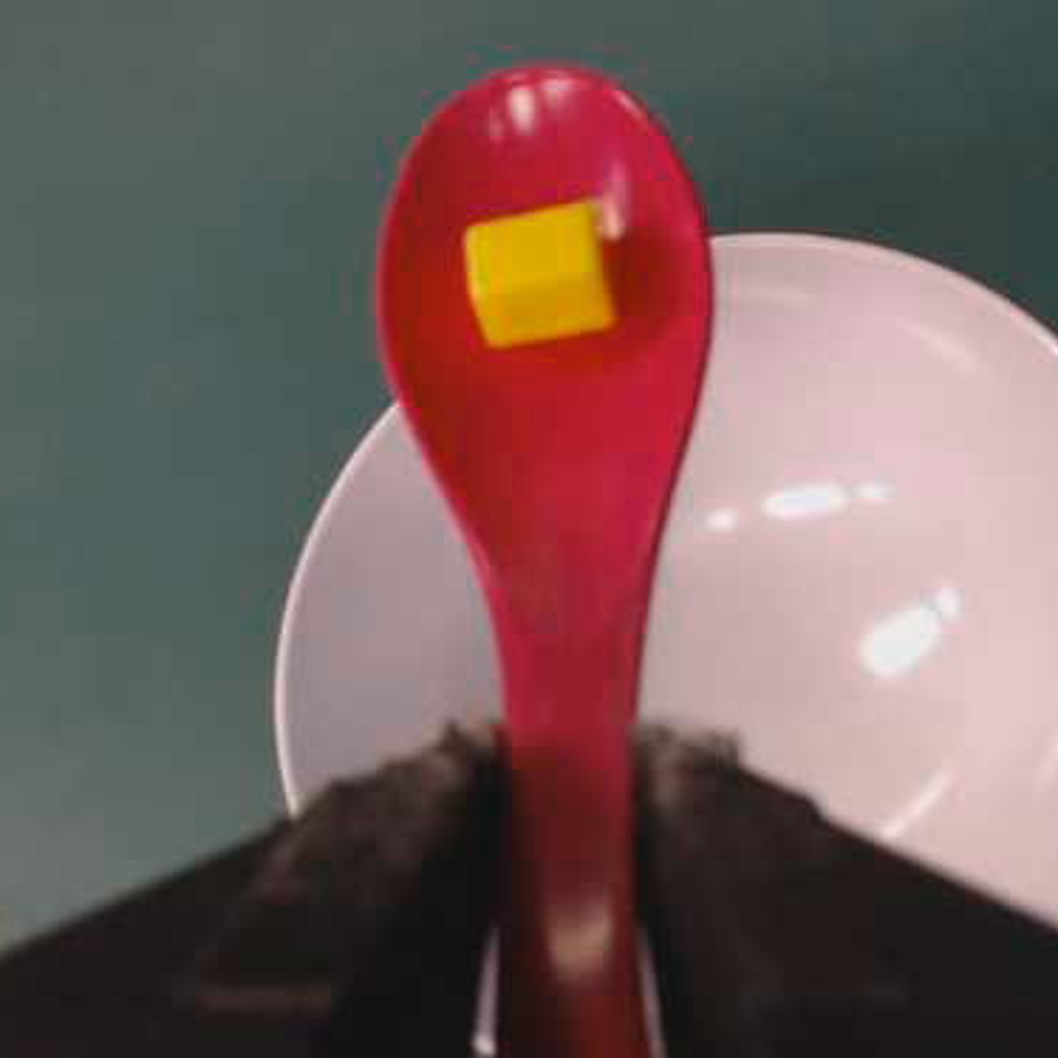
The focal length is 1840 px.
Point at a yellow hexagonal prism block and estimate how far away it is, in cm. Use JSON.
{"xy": [538, 275], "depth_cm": 17.4}
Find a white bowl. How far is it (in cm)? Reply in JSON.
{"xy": [943, 567], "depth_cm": 34.9}
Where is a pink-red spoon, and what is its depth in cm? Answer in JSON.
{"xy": [550, 425], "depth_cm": 17.6}
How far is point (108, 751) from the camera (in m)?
0.41
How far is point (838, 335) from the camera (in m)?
0.34
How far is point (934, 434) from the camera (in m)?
0.34
